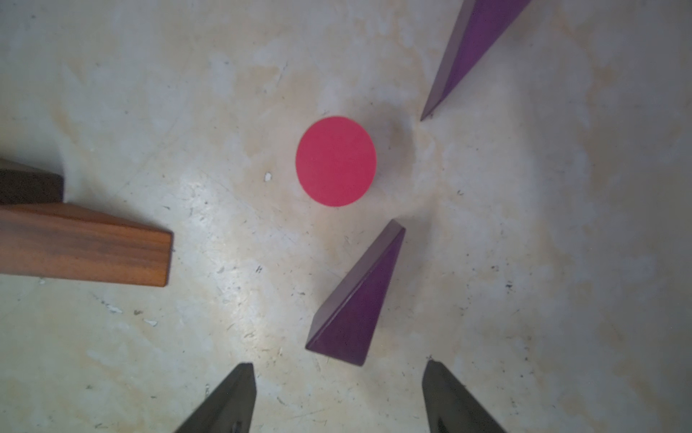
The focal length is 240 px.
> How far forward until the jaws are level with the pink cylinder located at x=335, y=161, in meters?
0.029 m
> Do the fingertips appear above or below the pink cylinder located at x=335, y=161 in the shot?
below
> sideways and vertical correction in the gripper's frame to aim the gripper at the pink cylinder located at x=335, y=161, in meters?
0.003 m to the left and 0.069 m up
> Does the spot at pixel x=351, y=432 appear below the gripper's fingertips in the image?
yes
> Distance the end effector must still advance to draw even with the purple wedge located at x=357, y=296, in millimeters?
20 mm
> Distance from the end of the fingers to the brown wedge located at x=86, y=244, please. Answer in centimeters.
13.6 cm
